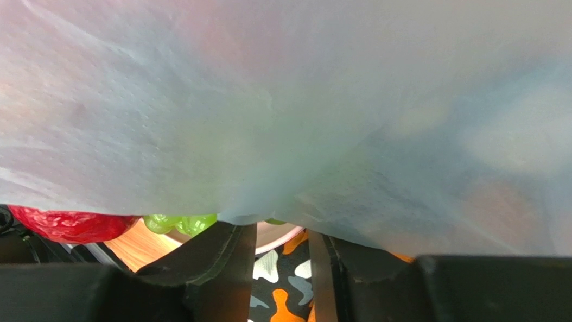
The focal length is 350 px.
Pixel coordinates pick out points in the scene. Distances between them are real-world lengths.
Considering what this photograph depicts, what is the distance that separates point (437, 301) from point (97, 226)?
18.2cm

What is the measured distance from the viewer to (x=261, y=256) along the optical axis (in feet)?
0.582

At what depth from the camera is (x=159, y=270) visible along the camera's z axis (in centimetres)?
7.1

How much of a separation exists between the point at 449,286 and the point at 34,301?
3.9cm

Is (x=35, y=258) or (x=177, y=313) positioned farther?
(x=35, y=258)

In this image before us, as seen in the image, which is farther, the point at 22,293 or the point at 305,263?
the point at 305,263

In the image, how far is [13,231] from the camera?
1.179ft

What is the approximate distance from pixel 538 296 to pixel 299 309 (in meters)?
0.156

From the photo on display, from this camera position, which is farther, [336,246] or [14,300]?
[336,246]

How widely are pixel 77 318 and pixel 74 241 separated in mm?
178

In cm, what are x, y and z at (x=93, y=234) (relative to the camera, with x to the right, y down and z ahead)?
(-10.0, 3.8, 17.9)

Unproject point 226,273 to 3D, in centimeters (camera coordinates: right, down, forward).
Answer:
(-1.3, 2.5, 7.6)

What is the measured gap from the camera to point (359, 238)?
96mm

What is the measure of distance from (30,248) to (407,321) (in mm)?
416

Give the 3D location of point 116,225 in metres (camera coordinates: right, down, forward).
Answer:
(-0.088, 0.033, 0.180)

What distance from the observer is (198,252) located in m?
0.084

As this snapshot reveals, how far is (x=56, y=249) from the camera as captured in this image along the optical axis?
0.344 metres

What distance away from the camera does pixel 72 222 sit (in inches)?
6.75

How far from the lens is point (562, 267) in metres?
0.034

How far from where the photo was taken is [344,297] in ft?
0.171

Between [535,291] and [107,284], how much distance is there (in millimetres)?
40

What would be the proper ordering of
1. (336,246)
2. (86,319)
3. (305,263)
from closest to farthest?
(86,319)
(336,246)
(305,263)

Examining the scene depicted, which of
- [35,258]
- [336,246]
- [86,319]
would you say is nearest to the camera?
[86,319]
